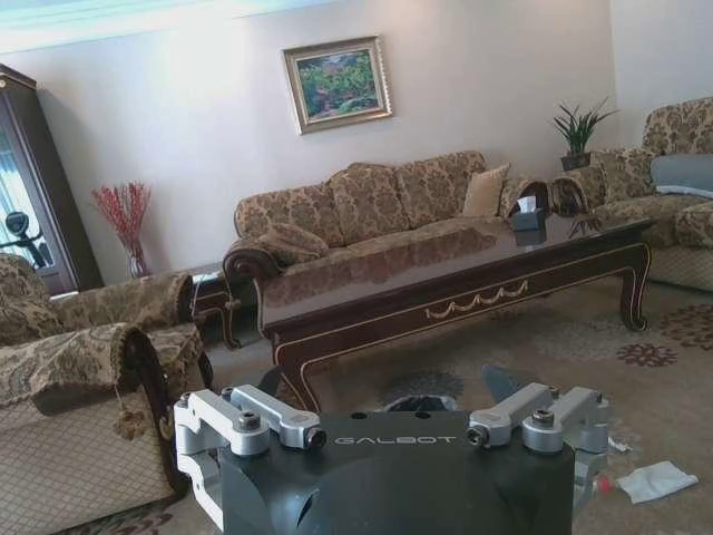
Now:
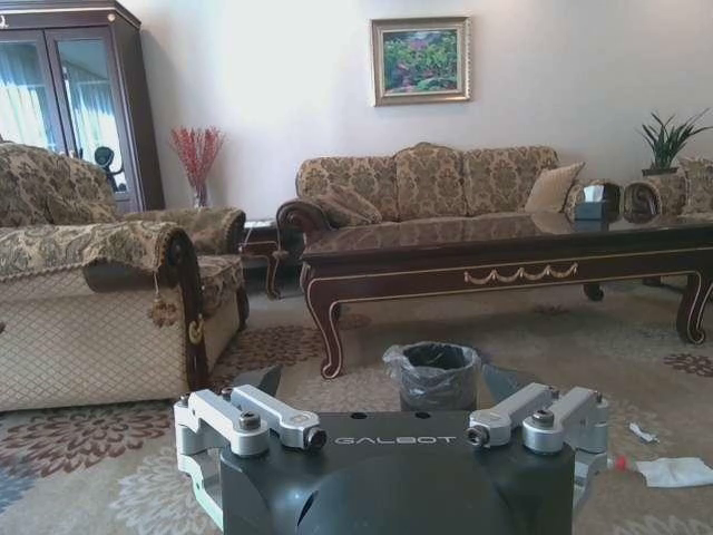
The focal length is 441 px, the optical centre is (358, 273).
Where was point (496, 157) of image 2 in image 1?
[427, 168]
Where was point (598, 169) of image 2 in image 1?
[522, 163]
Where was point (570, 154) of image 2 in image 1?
[494, 152]
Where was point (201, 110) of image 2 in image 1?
[120, 164]
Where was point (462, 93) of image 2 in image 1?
[384, 109]
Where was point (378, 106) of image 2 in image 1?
[304, 134]
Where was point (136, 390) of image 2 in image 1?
[113, 503]
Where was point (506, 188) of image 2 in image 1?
[442, 197]
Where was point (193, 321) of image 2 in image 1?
[162, 417]
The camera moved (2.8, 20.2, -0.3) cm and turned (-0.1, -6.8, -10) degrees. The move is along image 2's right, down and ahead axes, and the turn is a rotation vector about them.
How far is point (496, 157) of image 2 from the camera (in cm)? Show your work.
Same point in image 1: (427, 168)
Lens distortion: small
Corrected for the turn = (427, 168) rotated by (0.1, 6.8, 10) degrees = (500, 183)
Parallax in y = 183 − 157 = 26 px
Pixels from centre = 183 − 273 = -90 px
Depth = (focal length × move down − pixels from centre × move ahead) ÷ parallax = (441 × 20.2 − (-90) × (-0.3)) ÷ 26 = (8908.2 − 27) ÷ 26 = 8881.2 ÷ 26 = 341.6 cm
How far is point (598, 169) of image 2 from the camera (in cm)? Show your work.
Same point in image 1: (522, 163)
Lens distortion: small
Corrected for the turn = (522, 163) rotated by (0.1, 6.8, 10) degrees = (603, 193)
Parallax in y = 193 − 169 = 24 px
Pixels from centre = 193 − 273 = -80 px
Depth = (focal length × move down − pixels from centre × move ahead) ÷ parallax = (441 × 20.2 − (-80) × (-0.3)) ÷ 24 = (8908.2 − 24) ÷ 24 = 8884.2 ÷ 24 = 370.2 cm
